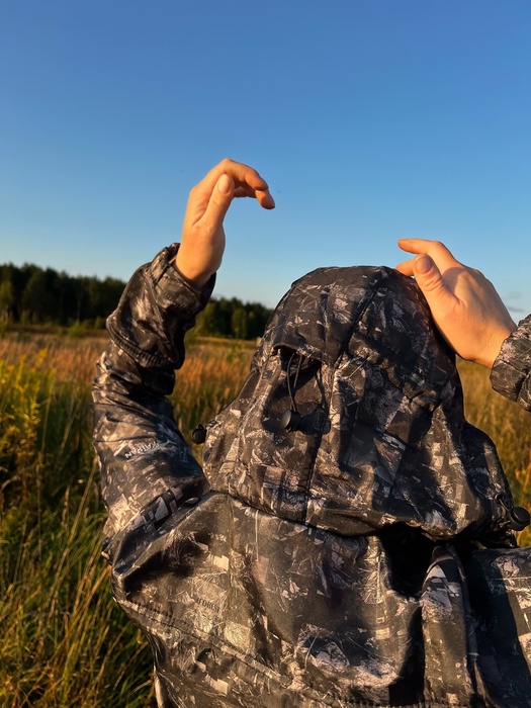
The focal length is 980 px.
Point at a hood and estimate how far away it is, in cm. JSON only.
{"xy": [355, 415], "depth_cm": 100.7}
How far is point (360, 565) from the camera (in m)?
0.975
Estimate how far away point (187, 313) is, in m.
1.225
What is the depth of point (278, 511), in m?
0.981
